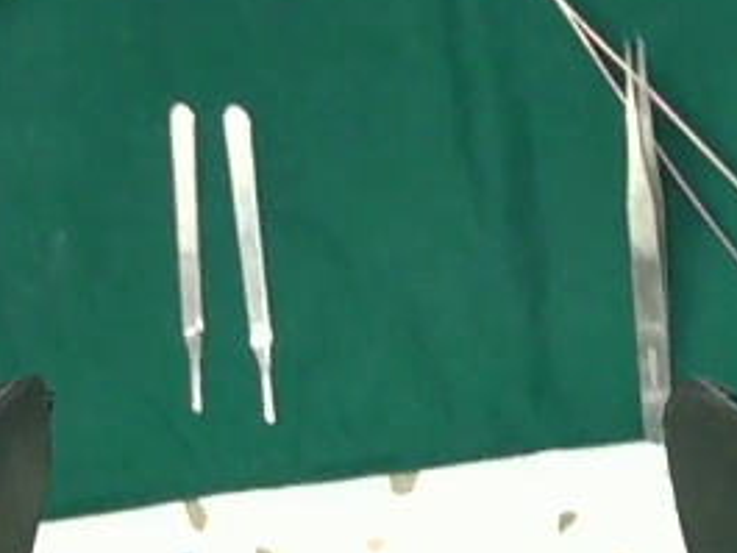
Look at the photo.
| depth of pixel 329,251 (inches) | 16.4 |
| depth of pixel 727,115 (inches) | 13.6 |
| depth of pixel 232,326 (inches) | 17.4 |
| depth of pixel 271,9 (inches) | 16.5 |
